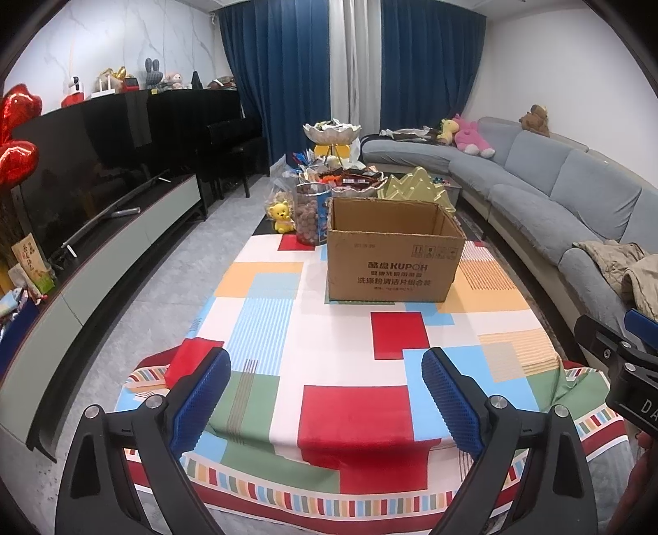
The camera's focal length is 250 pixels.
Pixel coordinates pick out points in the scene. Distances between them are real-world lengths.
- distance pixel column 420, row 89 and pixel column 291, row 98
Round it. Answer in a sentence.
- The estimated distance from pixel column 291, row 98 to pixel column 420, row 89 is 58 in.
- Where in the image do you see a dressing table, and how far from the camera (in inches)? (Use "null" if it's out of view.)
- null
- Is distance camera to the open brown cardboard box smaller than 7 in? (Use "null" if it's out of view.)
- No
